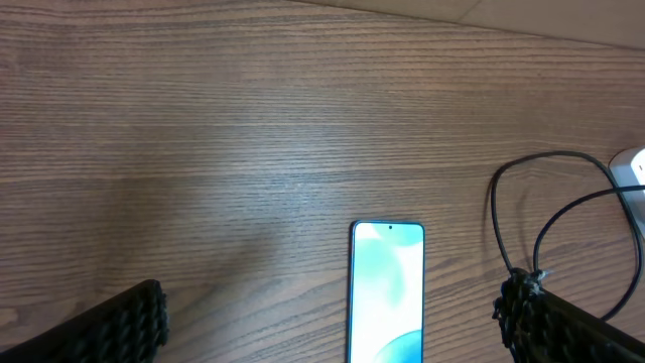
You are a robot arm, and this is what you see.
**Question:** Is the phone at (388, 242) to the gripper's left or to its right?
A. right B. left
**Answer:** A

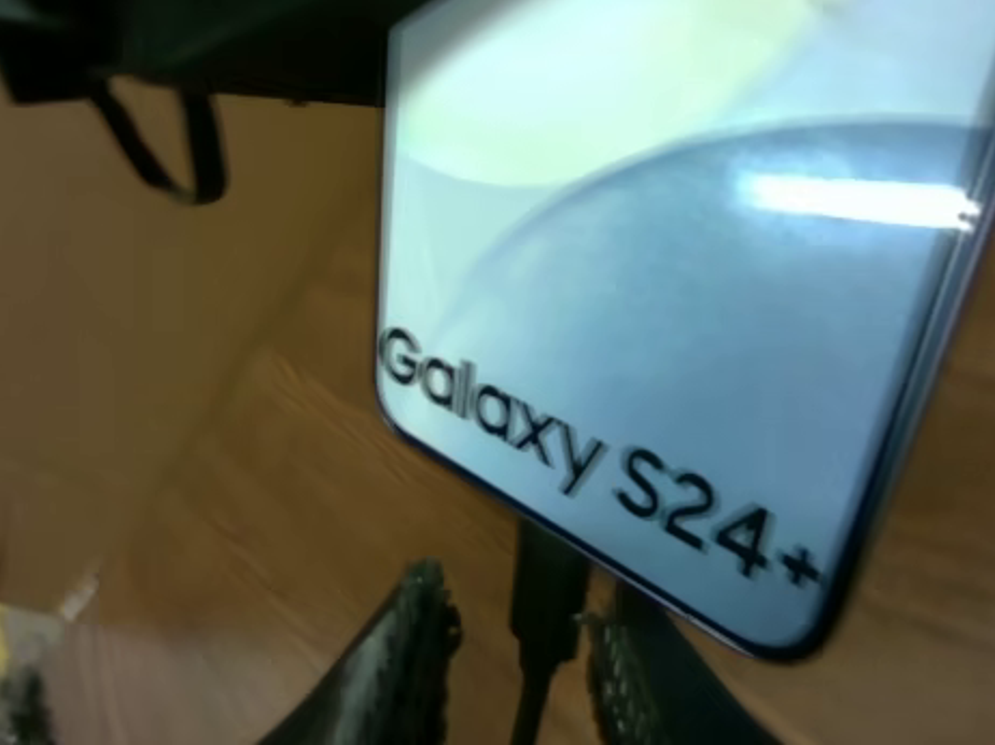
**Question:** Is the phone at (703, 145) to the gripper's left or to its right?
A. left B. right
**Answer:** B

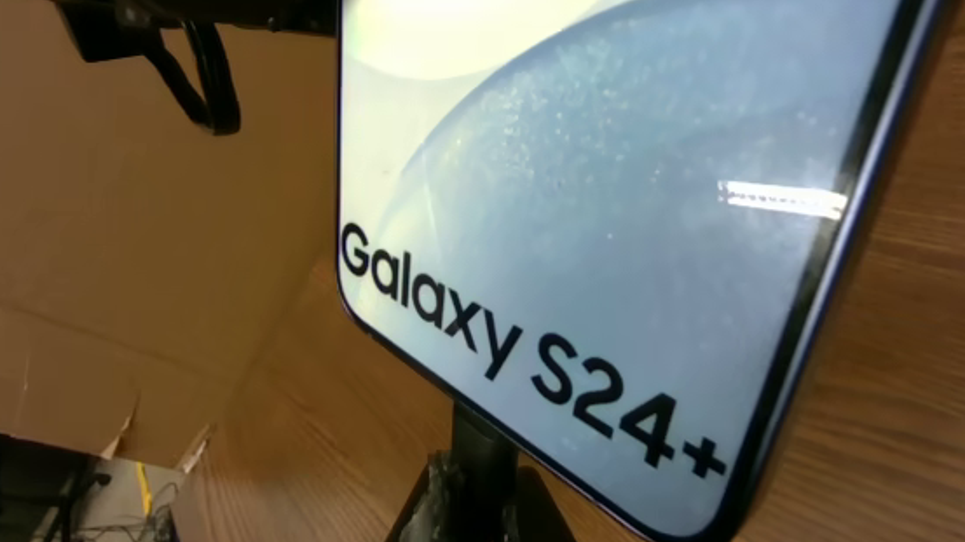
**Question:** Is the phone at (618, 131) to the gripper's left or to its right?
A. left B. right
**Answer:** B

